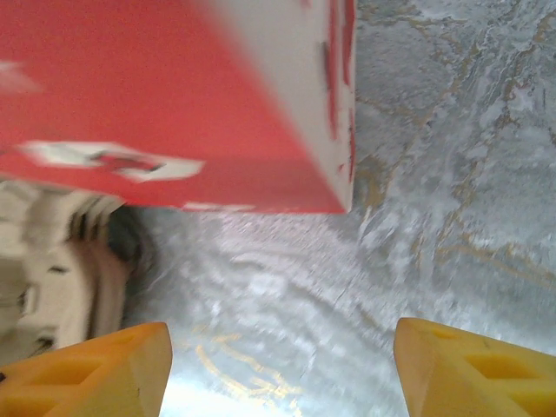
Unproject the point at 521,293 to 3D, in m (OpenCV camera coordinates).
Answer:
(0.128, 0.045, 0.177)

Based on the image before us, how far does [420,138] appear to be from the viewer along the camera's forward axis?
0.195 metres

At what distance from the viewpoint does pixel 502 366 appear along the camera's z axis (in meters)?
0.071

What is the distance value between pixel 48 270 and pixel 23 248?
4.7 centimetres

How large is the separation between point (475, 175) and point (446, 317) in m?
0.080

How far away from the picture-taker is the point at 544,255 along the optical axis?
176 mm

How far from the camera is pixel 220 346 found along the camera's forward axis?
0.212 m

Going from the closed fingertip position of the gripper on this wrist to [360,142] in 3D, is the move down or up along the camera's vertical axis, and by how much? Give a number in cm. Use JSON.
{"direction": "up", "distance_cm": 7.5}

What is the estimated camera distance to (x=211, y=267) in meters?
0.218

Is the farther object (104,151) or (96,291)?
(96,291)

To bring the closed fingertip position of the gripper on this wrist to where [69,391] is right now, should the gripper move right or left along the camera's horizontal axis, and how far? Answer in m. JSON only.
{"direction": "left", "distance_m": 0.038}

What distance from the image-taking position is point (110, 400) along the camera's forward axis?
0.063 metres

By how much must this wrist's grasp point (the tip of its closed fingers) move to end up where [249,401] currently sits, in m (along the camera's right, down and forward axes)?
(-0.019, 0.082, 0.111)

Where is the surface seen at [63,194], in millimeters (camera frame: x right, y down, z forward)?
(-113, -8, 176)

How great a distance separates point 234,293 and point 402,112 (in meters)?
0.149

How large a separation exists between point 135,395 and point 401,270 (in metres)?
0.155

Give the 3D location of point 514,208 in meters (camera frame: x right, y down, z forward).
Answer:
(0.127, 0.000, 0.181)

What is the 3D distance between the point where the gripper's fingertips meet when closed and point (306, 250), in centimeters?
11.3

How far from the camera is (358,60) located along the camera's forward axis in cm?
20.8

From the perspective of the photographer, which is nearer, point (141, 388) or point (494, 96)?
point (141, 388)

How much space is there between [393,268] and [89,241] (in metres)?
0.168

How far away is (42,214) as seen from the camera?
17.1 centimetres

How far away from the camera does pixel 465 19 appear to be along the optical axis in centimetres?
19.6

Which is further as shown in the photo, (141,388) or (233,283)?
(233,283)

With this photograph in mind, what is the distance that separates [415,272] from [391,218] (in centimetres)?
3.3
